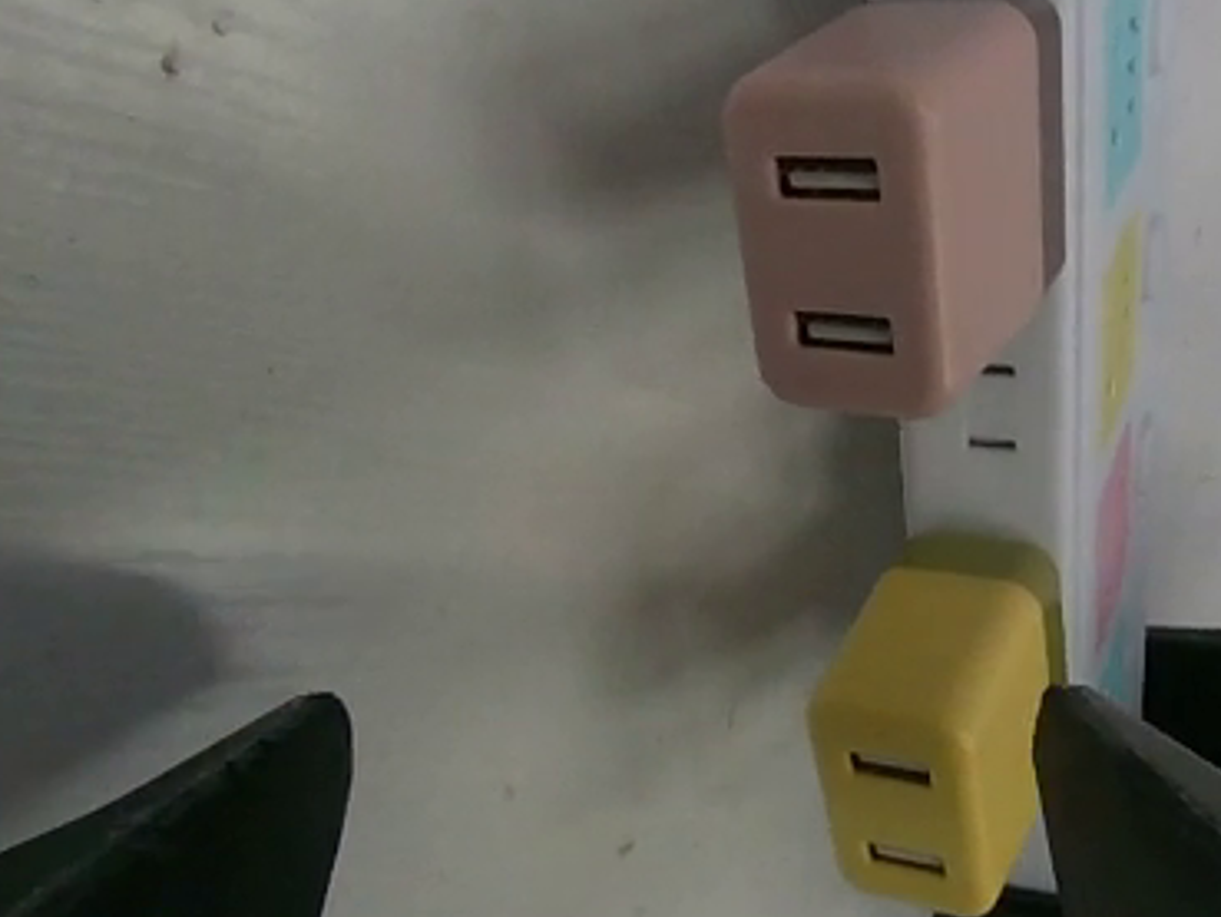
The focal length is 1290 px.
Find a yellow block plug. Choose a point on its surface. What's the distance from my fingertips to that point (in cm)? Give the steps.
Where the fingertips would meet: at (694, 707), depth ≈ 14.8 cm
Yellow block plug: at (924, 706), depth ≈ 17.2 cm
Ahead = object depth - fingertip depth = 17.2 - 14.8 = 2.4 cm
Right of the fingertips ≈ 2.9 cm
Down from the fingertips ≈ 0.4 cm
Straight-line distance = sqrt(ahead^2 + right^2 + down^2) = sqrt(2.4^2 + 2.9^2 + 0.4^2) = 3.8 cm
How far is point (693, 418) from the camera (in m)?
0.203
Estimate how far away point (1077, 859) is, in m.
0.131
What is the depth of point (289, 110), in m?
0.141
